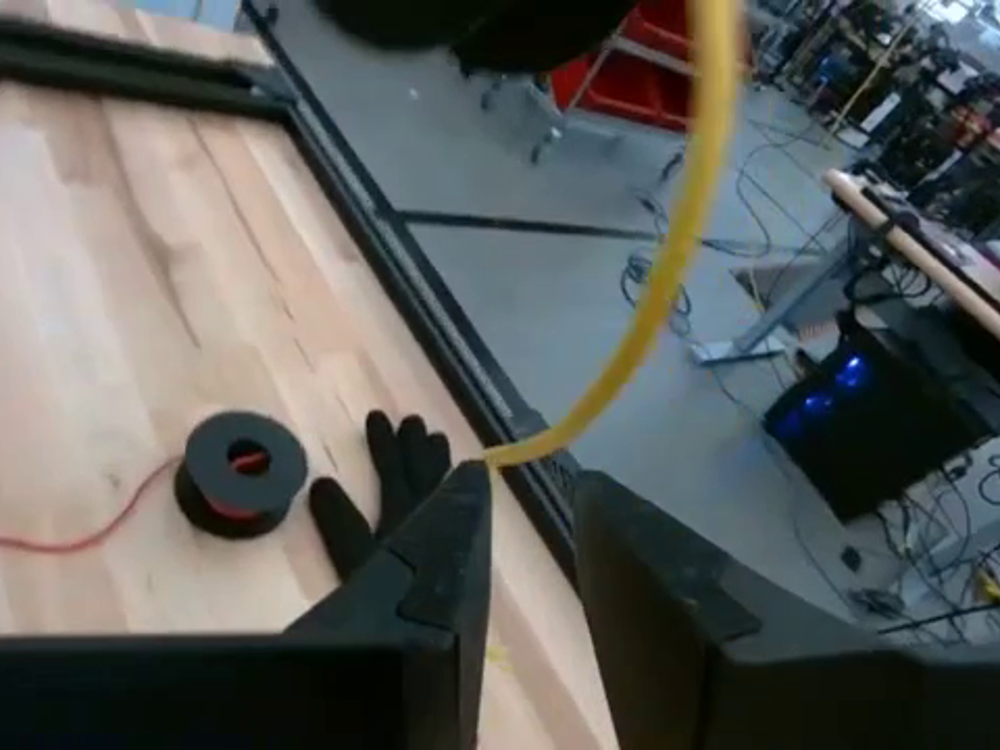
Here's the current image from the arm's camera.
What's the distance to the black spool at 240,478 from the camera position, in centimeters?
About 36.6 centimeters.
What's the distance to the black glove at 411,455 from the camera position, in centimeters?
About 45.9 centimeters.
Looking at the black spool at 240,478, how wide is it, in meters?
About 0.062 meters.
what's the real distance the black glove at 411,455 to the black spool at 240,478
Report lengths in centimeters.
About 12.6 centimeters.
